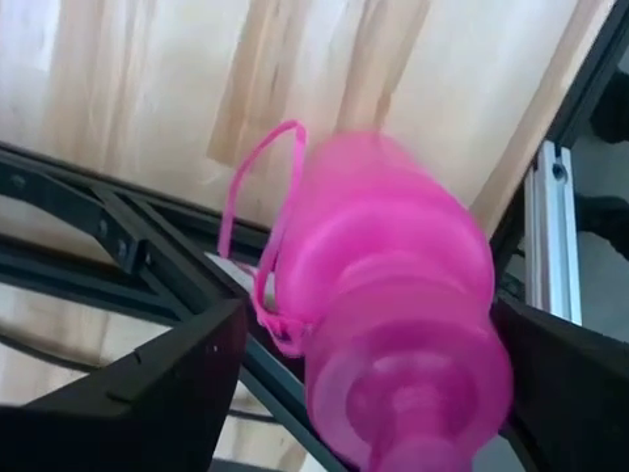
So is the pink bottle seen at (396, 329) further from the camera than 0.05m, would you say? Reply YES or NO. YES
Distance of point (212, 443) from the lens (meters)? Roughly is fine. 0.09m
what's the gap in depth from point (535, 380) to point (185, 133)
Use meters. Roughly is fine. 0.16m
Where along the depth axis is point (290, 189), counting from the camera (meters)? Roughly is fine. 0.26m
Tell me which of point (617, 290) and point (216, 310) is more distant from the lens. point (617, 290)
